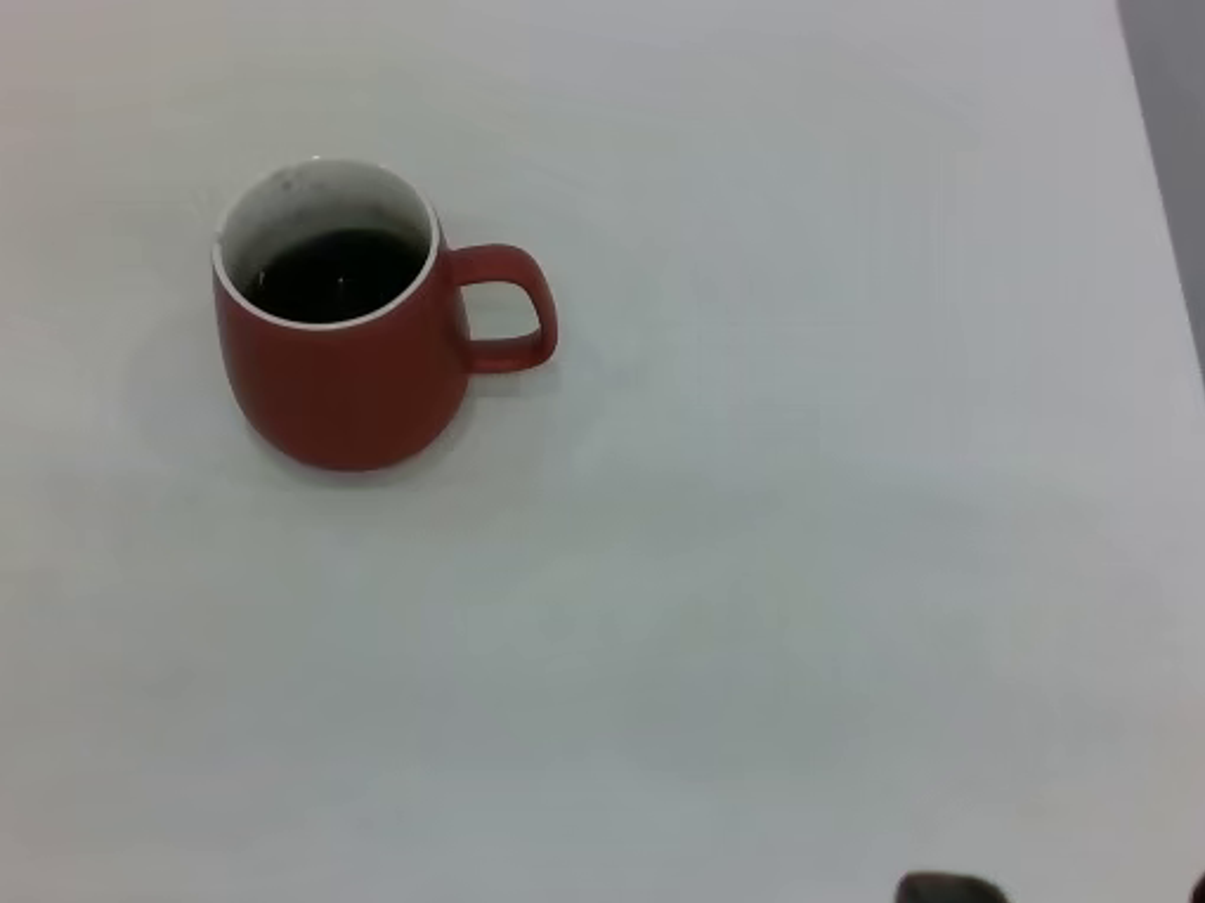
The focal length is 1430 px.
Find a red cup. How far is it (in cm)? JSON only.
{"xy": [350, 332], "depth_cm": 49.0}
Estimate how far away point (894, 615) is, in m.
0.534
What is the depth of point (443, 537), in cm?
55.1
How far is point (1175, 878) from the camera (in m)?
0.486
